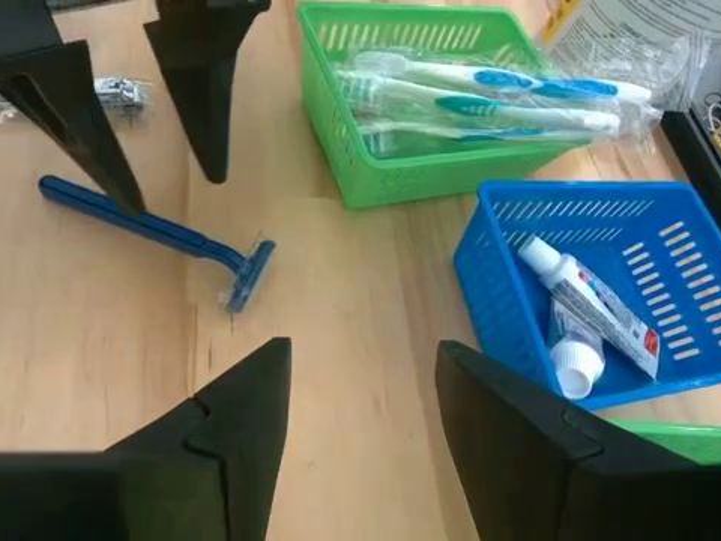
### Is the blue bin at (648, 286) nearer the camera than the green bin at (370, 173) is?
nope

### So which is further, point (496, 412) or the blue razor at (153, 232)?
the blue razor at (153, 232)

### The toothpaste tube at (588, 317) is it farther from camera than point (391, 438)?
yep

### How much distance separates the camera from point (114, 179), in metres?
0.178 metres

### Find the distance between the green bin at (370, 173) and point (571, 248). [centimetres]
15.9 centimetres

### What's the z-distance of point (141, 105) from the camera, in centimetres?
26.1 centimetres

